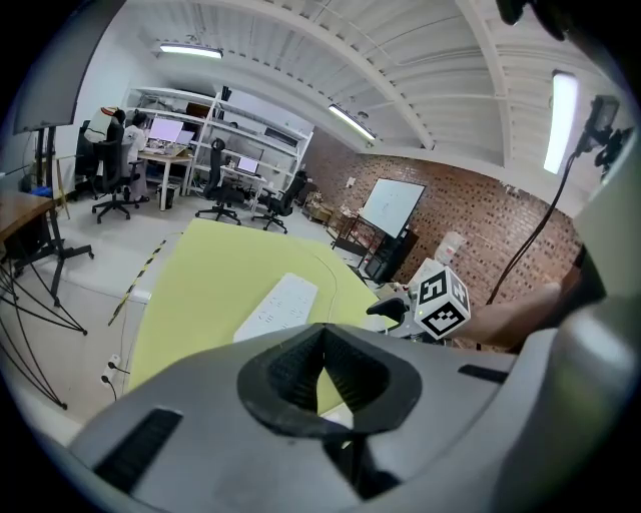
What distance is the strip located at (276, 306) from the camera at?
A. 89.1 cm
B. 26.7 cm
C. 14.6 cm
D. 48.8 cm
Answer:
B
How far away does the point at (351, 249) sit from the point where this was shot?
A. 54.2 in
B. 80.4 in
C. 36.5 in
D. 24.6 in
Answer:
B
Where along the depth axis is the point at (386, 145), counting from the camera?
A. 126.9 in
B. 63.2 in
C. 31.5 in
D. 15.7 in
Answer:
A
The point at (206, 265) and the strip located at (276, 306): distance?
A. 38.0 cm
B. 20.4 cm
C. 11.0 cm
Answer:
B
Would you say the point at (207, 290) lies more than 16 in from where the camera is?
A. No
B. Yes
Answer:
A
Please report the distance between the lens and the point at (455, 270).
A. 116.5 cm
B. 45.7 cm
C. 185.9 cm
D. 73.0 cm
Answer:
C
